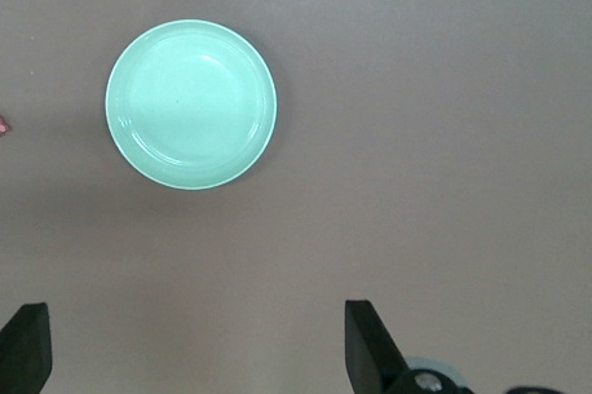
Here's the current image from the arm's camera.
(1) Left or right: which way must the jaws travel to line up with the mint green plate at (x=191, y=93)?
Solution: left
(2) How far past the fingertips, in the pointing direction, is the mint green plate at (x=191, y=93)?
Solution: Looks like 443 millimetres.
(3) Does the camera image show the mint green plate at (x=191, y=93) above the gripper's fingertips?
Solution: Yes.
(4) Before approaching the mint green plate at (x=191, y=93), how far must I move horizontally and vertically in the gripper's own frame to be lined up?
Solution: Shift 31 millimetres to the left and 51 millimetres up.
